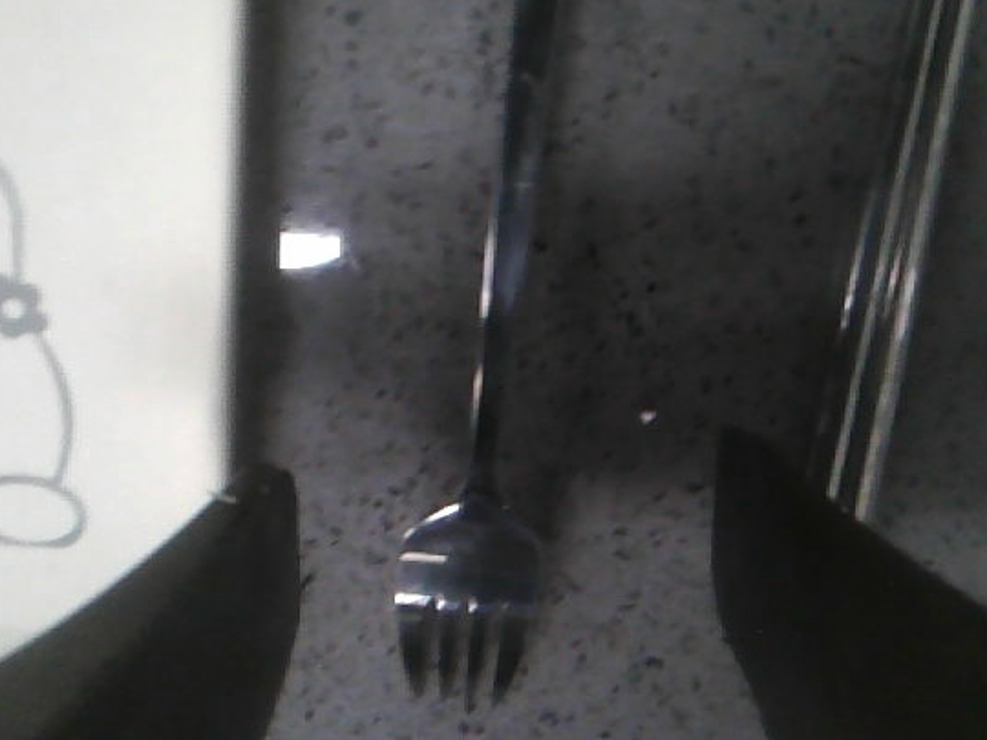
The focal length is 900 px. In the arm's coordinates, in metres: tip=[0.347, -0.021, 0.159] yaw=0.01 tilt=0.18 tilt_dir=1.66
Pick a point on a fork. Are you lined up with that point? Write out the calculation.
Fork: pixel (468, 565)
Going straight down, the gripper lands at: (517, 419)
Gap right in the picture ≈ -0.009 m
Gap up in the picture ≈ -0.025 m
Picture right, in the arm's axes = (cos(yaw), sin(yaw)) = (cos(0.01), sin(0.01)) = (1.000, 0.010)
Picture up, in the arm's axes = (-sin(yaw), cos(yaw)) = (-0.010, 1.000)
Move = gap right × picture right + gap up × picture up = -0.009 × (1.000, 0.010) + (-0.025) × (-0.010, 1.000) = (-0.009, -0.025) m
Target = tip + move = (0.347, -0.021) + (-0.009, -0.025) = (0.338, -0.046) m
Length of the move = √((-0.009)² + (-0.025)²) = 0.027 m
Lined up (within 0.02 m)? 0.027 ≥ 0.02, so no
